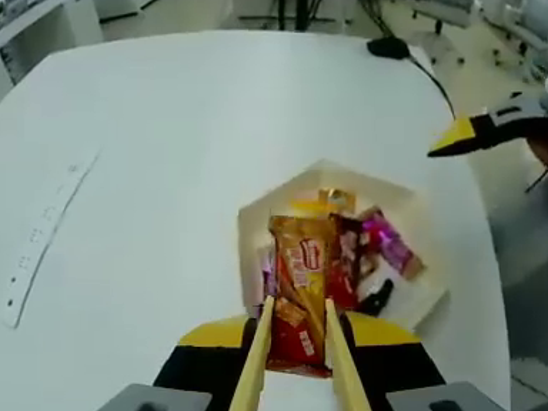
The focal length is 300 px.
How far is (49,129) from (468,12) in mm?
2891

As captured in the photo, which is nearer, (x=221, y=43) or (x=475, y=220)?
(x=475, y=220)

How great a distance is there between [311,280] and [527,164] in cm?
197.3

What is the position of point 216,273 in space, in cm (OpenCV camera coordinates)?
(-6.0, 7.1, 30.6)

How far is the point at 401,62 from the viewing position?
1.802 feet

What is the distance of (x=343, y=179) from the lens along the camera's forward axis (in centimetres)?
34.0

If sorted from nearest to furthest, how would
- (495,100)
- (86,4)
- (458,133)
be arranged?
(458,133) < (495,100) < (86,4)

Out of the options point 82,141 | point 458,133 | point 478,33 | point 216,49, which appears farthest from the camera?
point 478,33

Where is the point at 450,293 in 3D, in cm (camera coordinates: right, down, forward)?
(18.5, 9.7, 27.3)

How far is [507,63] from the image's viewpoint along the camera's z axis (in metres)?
2.067

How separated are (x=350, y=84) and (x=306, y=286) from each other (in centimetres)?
44.9

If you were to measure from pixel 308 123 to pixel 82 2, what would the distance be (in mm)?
2930

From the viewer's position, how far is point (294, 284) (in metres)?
0.144

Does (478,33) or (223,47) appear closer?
(223,47)

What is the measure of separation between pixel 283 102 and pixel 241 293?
324mm

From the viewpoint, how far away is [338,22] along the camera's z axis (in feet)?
7.466

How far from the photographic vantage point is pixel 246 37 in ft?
2.063

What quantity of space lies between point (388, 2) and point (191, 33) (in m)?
3.352

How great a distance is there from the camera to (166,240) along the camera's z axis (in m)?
0.330

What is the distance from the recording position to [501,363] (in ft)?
0.711

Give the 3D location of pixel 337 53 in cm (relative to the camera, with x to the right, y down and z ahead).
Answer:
(13.0, -31.8, 56.6)

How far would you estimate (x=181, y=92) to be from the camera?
19.79 inches

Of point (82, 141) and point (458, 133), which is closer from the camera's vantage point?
point (458, 133)
